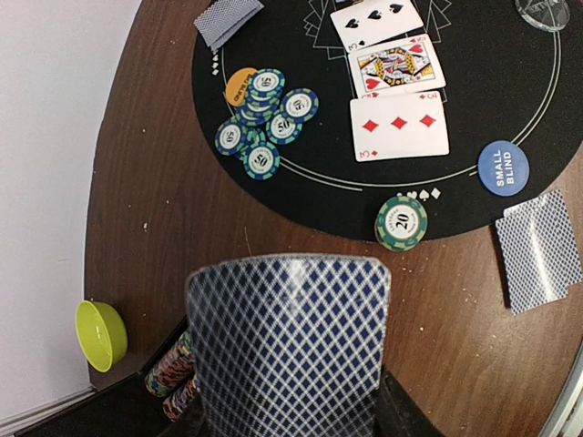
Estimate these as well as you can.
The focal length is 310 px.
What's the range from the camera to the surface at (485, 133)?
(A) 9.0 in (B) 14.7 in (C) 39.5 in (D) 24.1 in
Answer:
A
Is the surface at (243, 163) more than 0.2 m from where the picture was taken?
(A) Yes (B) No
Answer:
A
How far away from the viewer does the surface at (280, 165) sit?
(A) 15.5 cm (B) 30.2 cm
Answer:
B
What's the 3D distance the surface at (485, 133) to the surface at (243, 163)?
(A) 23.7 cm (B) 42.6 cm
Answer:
A
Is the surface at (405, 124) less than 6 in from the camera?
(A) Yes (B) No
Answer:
B
